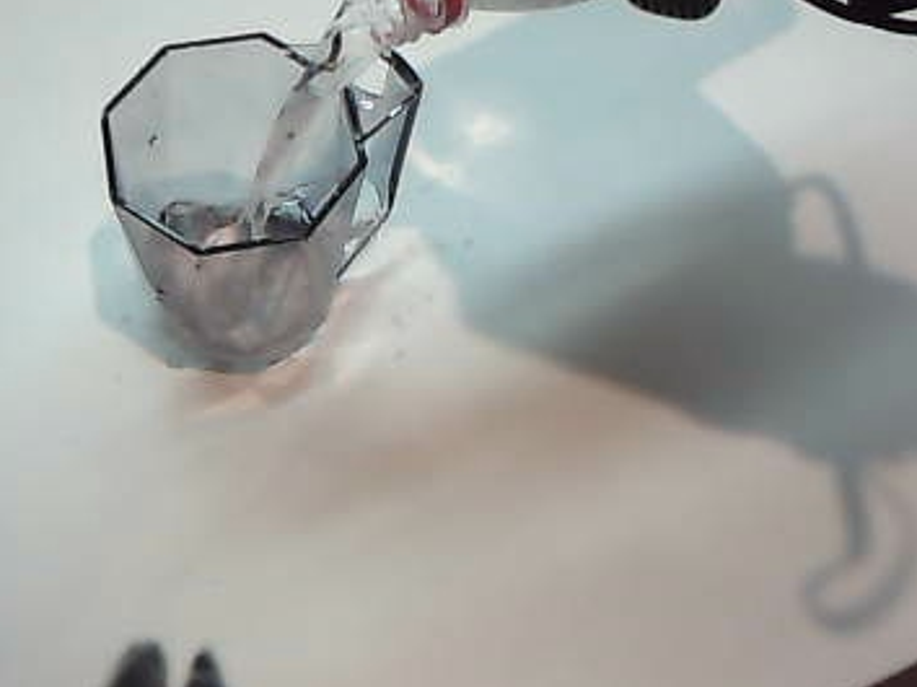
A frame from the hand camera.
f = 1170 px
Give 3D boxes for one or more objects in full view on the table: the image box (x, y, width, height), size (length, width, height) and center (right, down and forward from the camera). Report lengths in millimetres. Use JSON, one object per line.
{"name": "clear glass mug", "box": [101, 34, 321, 337], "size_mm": [93, 77, 103], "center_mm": [-67, -40, 390]}

